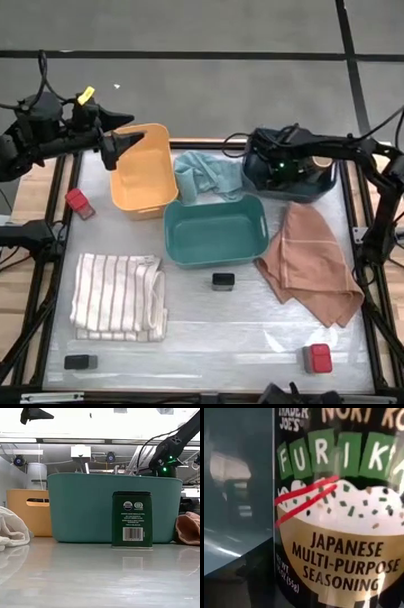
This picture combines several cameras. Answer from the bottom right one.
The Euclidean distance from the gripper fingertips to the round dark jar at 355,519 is 5.5 centimetres.
